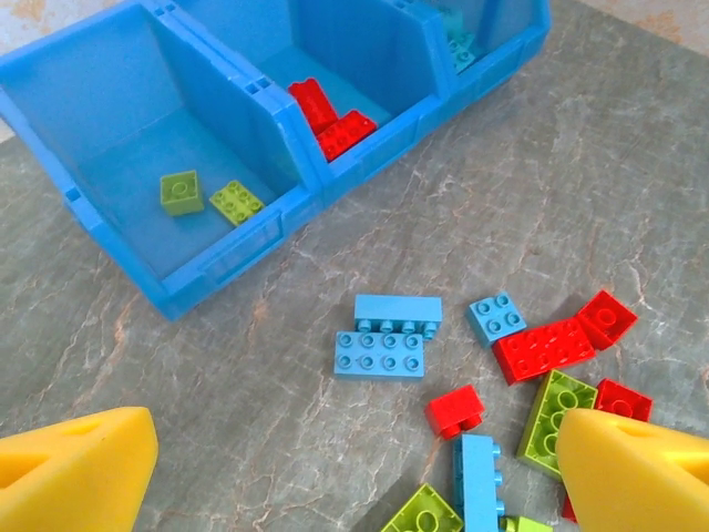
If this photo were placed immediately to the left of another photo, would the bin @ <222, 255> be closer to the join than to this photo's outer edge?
no

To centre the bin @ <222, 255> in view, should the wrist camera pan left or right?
left

